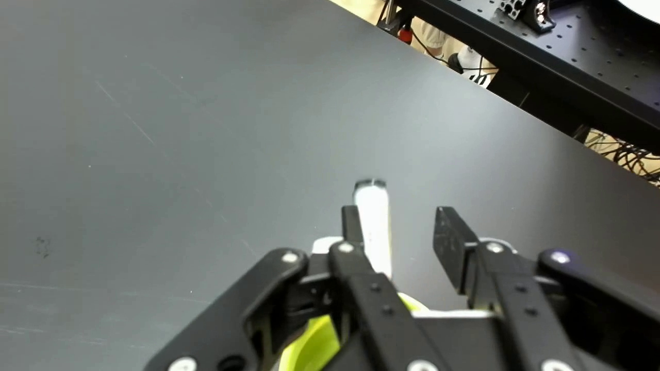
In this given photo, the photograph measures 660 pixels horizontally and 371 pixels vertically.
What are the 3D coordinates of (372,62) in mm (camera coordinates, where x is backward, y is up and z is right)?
(-434, 144, 46)

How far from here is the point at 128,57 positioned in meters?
0.405

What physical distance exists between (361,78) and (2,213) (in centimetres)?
34.4

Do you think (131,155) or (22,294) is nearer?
(22,294)

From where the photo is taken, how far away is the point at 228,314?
93 mm

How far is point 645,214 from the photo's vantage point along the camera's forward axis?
34.7cm

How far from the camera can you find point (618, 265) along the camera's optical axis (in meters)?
0.315

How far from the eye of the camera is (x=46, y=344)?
0.248 metres

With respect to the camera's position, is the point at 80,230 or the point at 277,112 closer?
the point at 80,230

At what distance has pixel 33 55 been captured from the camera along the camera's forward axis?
39.4 centimetres

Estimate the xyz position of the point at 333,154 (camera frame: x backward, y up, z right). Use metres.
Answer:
(-0.355, 0.031, 0.002)

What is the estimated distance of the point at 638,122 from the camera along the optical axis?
0.402m

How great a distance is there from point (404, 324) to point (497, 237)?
268 mm

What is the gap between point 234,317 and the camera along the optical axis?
9.2 centimetres

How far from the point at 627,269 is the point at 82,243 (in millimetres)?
435

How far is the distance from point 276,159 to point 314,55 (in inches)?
6.12

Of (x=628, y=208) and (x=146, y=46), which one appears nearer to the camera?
(x=628, y=208)
